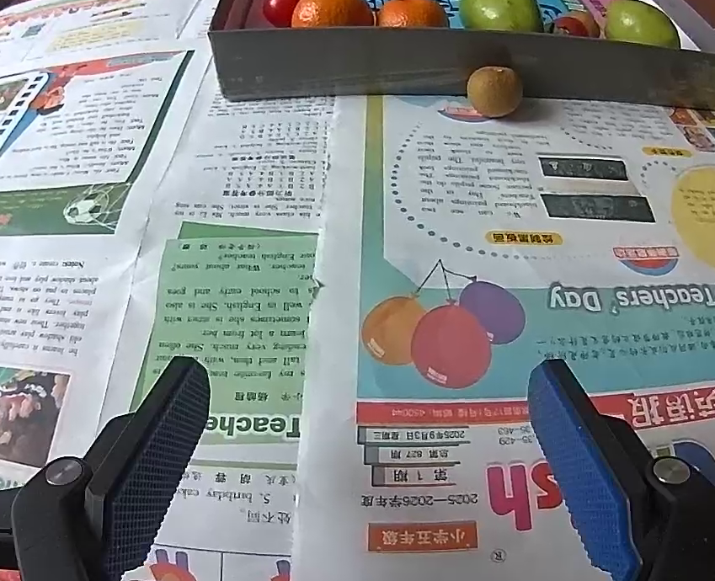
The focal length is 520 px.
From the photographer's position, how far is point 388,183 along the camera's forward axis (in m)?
0.212

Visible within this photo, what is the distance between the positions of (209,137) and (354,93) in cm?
7.7

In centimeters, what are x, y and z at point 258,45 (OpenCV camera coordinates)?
(-4.8, -11.7, 22.6)

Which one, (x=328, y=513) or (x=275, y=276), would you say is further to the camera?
(x=275, y=276)

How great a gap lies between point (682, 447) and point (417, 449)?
8.9cm

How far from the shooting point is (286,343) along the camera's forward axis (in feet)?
0.558

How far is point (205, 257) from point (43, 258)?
0.075 meters

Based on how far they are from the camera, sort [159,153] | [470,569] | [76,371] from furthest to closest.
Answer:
1. [159,153]
2. [76,371]
3. [470,569]

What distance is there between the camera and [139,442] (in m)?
0.083

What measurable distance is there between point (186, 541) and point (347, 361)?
7.6 centimetres

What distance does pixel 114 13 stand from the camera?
334 millimetres

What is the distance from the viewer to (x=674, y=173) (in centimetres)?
21.8

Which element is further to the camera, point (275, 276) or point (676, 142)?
point (676, 142)

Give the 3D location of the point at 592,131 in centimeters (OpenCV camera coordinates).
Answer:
(12.0, -7.9, 23.7)

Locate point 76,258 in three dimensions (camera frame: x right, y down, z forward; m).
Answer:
(-0.115, -0.010, 0.190)

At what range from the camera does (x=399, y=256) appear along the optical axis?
191 millimetres

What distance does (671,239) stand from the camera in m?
0.194

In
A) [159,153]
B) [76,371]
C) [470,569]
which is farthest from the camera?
[159,153]

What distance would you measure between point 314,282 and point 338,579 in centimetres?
10.1

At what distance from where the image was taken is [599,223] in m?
0.200

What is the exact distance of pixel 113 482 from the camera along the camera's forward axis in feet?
0.239

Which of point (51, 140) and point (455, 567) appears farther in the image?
point (51, 140)

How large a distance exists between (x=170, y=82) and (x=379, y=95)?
0.121 meters
